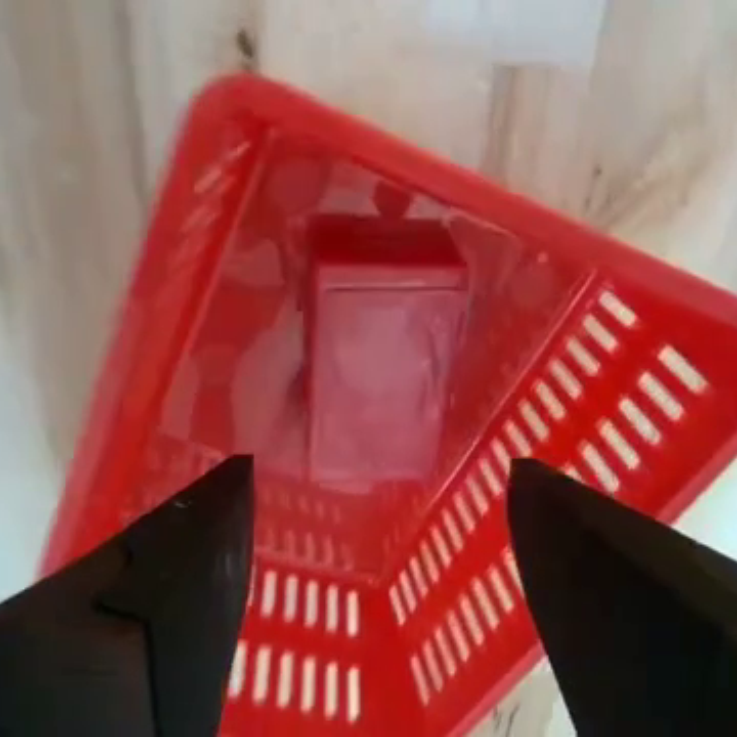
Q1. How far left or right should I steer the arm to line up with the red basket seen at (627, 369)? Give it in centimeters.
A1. 5.8 to the right

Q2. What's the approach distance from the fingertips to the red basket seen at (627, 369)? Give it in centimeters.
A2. 4.4

